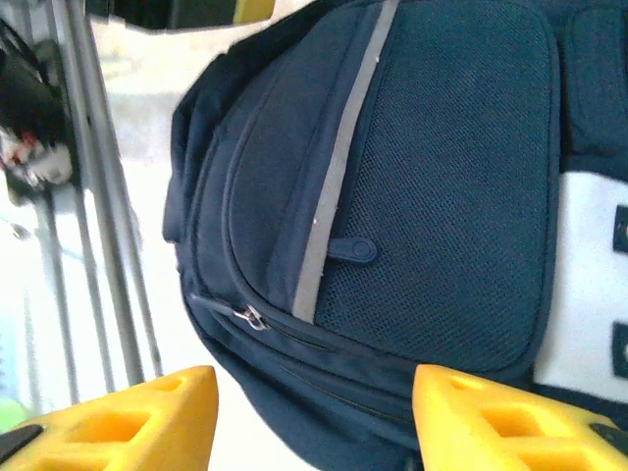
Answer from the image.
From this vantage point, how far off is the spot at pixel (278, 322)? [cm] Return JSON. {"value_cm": 17.4}
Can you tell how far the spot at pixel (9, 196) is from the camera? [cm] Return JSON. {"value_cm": 36.6}
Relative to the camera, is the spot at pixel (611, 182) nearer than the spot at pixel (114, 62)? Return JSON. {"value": true}
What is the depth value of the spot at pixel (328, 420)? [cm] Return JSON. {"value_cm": 20.6}
